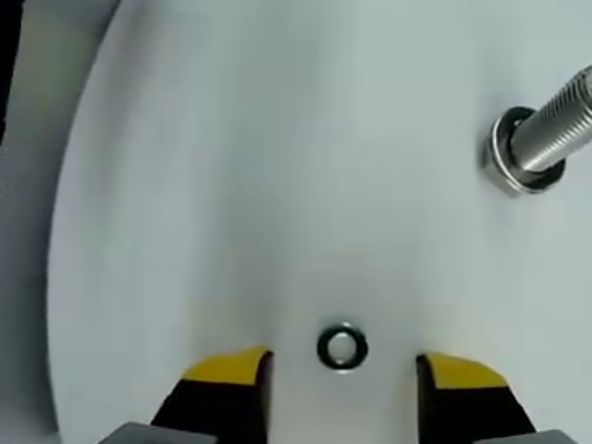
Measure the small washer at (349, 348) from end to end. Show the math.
Actual span ~ 1.9 cm
Edges: (317, 348), (368, 348)
Span in pixels = 368 - 317 = 51 px
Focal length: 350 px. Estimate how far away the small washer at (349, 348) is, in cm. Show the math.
Distance from the camera = focal length * actual span / span in pixels = 350 * 1.9 / 51 = 13.0 cm
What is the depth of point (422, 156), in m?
0.14
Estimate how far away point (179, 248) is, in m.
0.14
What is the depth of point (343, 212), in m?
0.14
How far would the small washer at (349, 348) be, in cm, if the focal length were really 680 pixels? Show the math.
Distance from the camera = focal length * actual span / span in pixels = 680 * 1.9 / 51 = 25.3 cm
